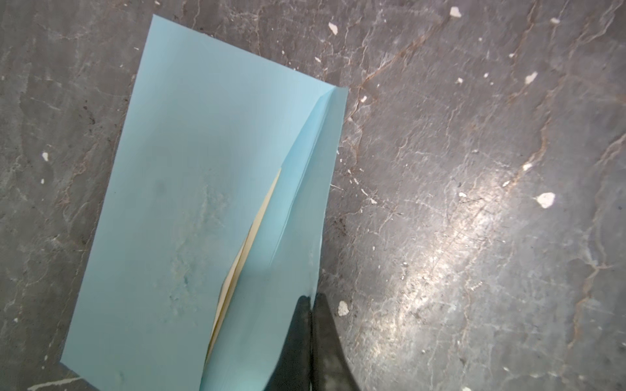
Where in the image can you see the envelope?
[190, 190]
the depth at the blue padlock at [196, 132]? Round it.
not in the image
